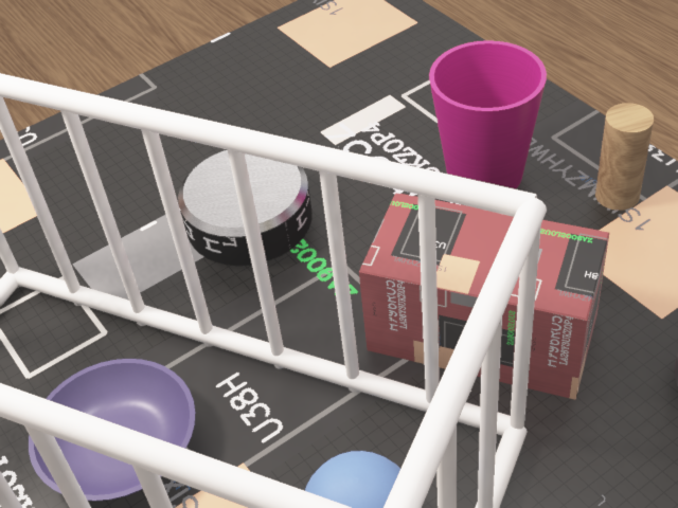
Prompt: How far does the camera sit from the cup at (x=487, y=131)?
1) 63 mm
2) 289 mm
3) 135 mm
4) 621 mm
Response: 4) 621 mm

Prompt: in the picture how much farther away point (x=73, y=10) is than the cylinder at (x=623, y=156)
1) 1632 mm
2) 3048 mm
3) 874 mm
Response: 1) 1632 mm

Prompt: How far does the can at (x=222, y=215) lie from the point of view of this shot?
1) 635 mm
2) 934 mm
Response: 1) 635 mm

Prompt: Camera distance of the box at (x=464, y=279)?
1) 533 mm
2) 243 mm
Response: 1) 533 mm

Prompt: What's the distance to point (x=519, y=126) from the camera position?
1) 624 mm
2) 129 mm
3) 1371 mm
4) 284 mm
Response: 1) 624 mm

